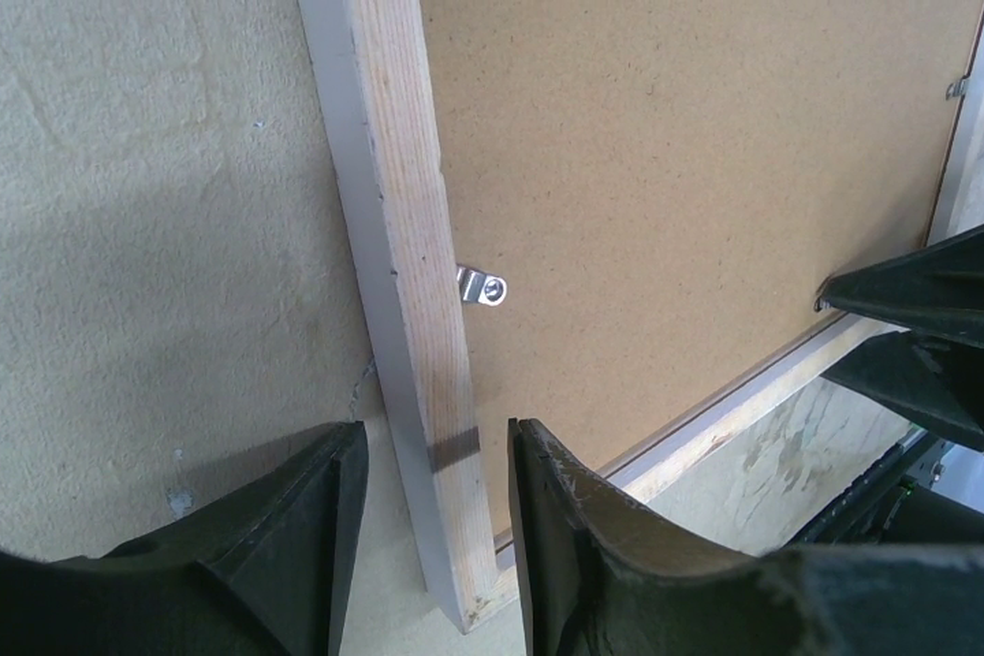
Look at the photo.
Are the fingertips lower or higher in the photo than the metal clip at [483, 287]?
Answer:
In the photo, the fingertips appear lower than the metal clip at [483, 287].
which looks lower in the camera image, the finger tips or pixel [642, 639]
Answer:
In the camera image, pixel [642, 639] appears lower than the finger tips.
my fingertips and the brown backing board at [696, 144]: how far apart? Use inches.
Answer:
The brown backing board at [696, 144] is located 4.7 in from the end effector's fingertips.
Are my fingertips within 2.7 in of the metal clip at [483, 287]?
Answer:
Yes
